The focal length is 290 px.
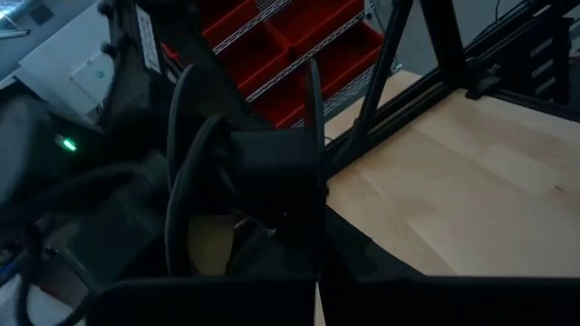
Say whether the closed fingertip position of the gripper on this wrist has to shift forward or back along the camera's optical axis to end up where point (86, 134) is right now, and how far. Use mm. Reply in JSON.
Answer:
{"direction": "forward", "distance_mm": 68}

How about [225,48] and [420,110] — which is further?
[225,48]

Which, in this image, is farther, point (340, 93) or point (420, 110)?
point (340, 93)

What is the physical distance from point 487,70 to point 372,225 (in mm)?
362

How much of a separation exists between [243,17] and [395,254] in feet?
5.17

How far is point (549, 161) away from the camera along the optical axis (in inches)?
13.95

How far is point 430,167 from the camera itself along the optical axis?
44.8cm

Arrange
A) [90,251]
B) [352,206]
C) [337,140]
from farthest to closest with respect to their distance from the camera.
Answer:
[337,140], [352,206], [90,251]

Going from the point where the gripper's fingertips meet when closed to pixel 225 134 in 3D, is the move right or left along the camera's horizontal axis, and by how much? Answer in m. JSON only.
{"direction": "left", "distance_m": 0.035}

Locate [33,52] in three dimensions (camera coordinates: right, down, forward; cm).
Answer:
(-321.2, -140.1, 361.6)

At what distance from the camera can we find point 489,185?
375 mm

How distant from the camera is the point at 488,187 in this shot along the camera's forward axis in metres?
0.37

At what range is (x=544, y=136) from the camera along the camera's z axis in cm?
38.0

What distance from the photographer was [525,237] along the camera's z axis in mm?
312

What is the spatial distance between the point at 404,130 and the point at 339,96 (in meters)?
1.35

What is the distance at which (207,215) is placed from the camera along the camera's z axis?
0.381ft

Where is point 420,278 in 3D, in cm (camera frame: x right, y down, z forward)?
(1.7, 1.5, 4.0)

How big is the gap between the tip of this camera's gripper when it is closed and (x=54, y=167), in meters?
0.14

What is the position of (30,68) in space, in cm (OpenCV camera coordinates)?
(-331.1, -122.9, 367.6)

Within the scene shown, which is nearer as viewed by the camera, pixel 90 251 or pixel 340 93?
pixel 90 251

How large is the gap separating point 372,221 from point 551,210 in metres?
0.20

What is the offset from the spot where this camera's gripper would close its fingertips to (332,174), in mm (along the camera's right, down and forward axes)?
(66, -2, 448)

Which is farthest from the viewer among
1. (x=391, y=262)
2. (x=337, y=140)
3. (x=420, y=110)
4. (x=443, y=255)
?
(x=337, y=140)

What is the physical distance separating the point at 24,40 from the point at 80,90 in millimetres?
779

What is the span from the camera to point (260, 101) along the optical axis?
1.79m

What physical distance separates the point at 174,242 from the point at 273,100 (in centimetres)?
178.6

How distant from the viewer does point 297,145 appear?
0.354ft
